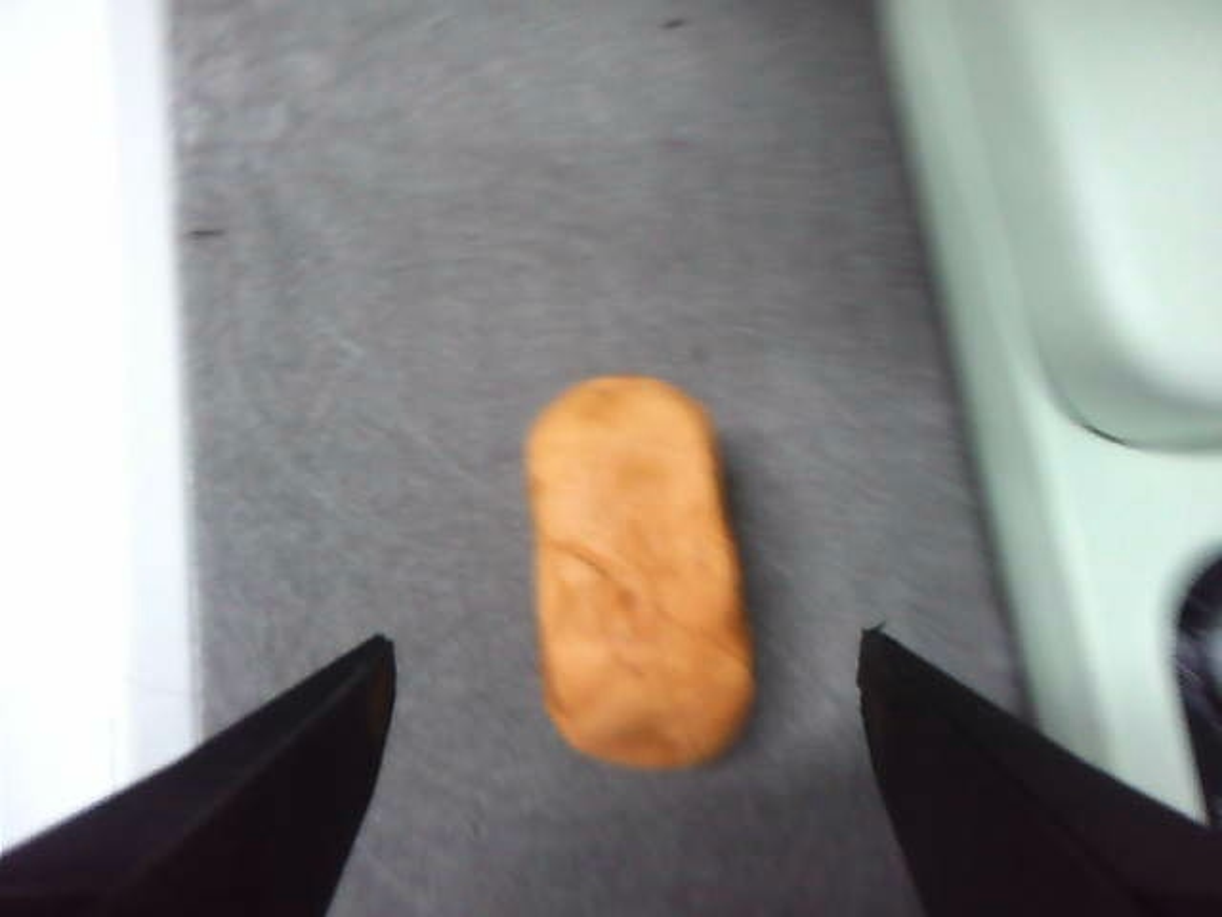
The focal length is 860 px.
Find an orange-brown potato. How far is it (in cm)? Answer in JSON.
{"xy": [642, 621], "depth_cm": 19.3}
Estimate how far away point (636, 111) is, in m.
0.264
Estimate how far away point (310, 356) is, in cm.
23.8
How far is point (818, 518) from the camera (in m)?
0.244
